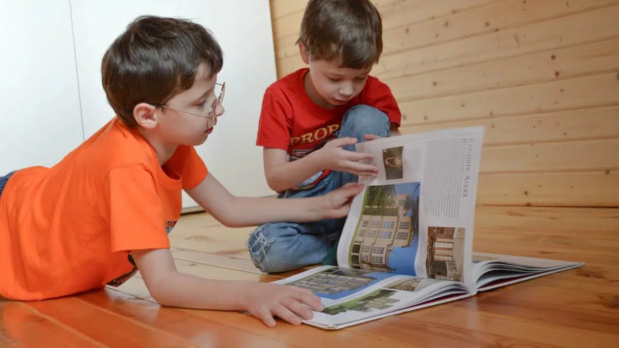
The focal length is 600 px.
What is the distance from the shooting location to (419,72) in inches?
94.0

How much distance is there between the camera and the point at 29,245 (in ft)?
3.88

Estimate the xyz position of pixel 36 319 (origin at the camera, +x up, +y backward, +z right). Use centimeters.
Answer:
(-26, -108, -49)

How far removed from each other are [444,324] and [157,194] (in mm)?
530

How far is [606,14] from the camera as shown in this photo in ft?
6.08

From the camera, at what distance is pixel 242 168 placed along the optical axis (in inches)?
117

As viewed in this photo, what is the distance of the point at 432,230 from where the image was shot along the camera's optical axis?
1.06 metres

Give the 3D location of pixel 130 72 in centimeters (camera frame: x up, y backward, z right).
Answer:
(18, -107, -32)

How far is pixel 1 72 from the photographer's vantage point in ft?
7.70

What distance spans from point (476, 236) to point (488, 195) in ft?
2.16

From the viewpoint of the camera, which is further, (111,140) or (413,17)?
(413,17)

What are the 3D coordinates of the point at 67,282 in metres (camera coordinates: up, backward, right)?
(-0.22, -1.20, -0.48)

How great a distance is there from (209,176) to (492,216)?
1.01 meters

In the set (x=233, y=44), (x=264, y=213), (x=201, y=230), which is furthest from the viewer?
(x=233, y=44)

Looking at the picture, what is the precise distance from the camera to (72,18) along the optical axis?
99.0 inches

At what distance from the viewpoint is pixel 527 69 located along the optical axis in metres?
2.06

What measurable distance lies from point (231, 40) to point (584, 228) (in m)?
1.92

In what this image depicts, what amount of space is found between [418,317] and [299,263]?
510 mm

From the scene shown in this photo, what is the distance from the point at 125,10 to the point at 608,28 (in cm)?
192

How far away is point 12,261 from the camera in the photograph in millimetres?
1214

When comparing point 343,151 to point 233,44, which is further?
point 233,44

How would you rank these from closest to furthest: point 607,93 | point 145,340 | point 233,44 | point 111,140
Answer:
point 145,340, point 111,140, point 607,93, point 233,44

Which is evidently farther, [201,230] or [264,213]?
[201,230]
